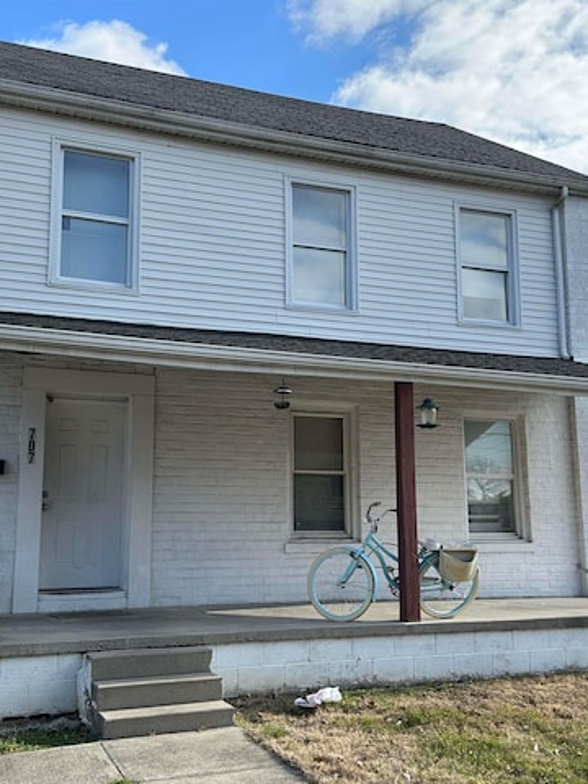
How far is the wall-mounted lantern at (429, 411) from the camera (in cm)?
885.2
